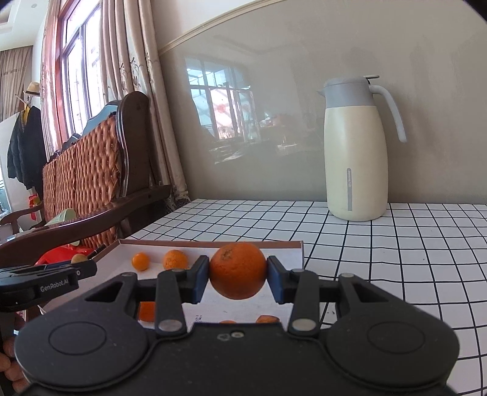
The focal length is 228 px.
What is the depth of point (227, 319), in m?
0.234
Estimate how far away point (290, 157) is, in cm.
56.3
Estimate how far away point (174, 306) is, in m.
0.067
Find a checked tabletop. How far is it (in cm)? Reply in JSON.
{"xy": [395, 250], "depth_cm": 28.2}
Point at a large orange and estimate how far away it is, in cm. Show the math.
Pixel: (238, 270)
Edge pixels: (209, 270), (266, 270)
Size in pixels = 266 - 209 = 57 px
Real size: about 3.1 cm
Depth = focal length * real size / size in pixels = 228 * 3.1 / 57 = 12.4 cm
